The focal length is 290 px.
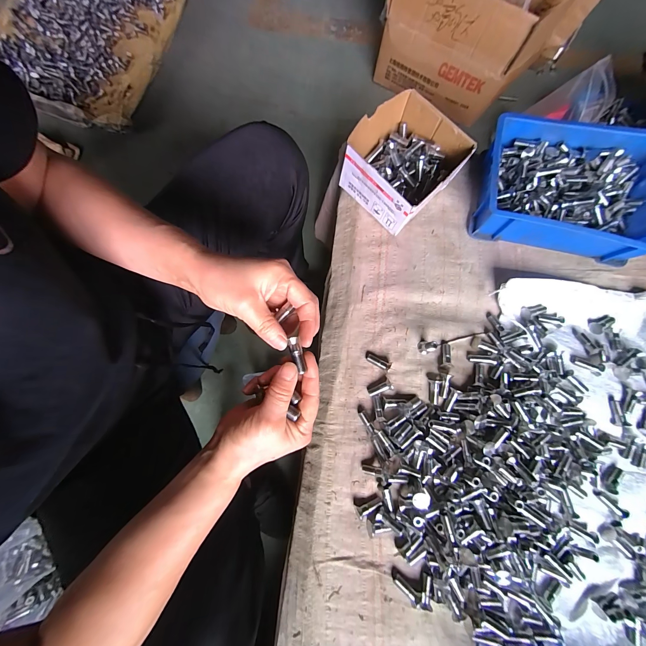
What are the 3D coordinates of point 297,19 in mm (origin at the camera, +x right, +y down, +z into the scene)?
(-89, -1064, 1001)

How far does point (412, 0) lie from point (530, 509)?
1.113 metres

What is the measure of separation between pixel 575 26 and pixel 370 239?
100.2 cm

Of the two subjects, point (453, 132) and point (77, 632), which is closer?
point (77, 632)

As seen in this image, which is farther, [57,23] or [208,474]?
[57,23]

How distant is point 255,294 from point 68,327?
133 millimetres

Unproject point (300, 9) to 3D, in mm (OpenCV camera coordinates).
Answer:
(-79, -1109, 1013)

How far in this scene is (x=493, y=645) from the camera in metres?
0.345

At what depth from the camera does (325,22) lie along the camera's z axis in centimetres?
100.4

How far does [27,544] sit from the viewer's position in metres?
0.509

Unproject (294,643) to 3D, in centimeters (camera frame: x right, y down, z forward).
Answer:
(-3.5, 39.5, 35.2)

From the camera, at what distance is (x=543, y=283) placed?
1.427 ft

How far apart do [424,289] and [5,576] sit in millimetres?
862

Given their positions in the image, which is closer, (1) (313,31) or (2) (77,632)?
(2) (77,632)

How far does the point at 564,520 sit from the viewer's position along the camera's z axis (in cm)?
38.7

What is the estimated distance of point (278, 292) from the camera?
0.839 ft

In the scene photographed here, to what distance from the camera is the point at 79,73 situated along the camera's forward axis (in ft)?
2.793

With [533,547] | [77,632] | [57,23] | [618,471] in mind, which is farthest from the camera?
[57,23]

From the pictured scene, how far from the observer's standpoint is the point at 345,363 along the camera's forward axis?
0.411 meters

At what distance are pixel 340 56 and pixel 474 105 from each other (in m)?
0.460

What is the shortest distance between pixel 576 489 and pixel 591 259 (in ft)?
1.150

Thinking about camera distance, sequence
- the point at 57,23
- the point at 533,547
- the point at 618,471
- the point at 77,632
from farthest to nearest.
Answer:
the point at 57,23 > the point at 618,471 > the point at 533,547 > the point at 77,632

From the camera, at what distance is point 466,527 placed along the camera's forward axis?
0.361m
